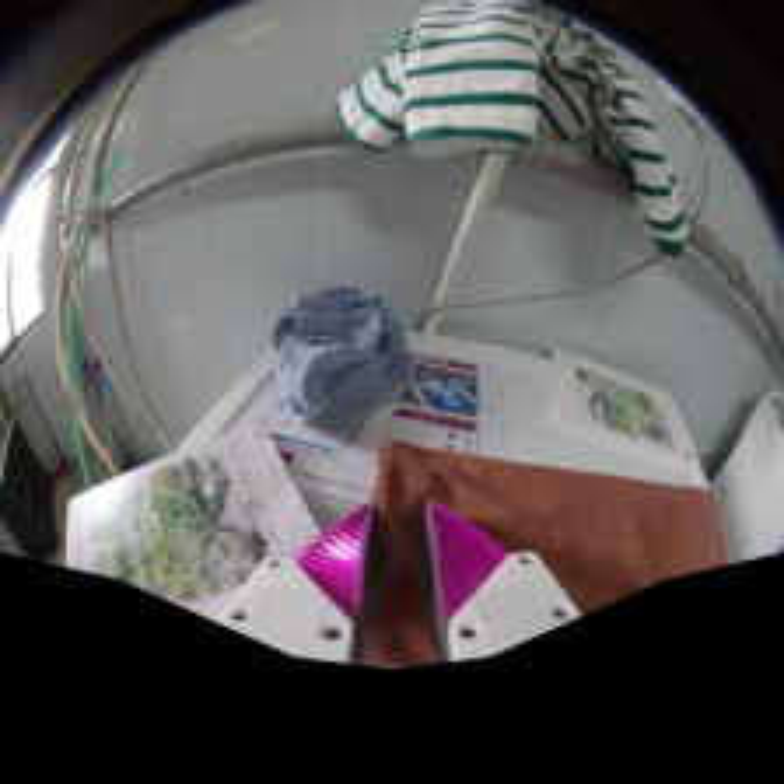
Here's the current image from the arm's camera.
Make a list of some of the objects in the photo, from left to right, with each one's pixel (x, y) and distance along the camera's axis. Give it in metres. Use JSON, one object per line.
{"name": "white illustrated book", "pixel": [190, 526], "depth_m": 0.157}
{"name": "blue crumpled cloth", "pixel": [341, 351], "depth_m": 0.276}
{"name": "metal pipe", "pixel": [495, 166], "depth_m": 0.201}
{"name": "white illustrated book", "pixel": [596, 400], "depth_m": 0.306}

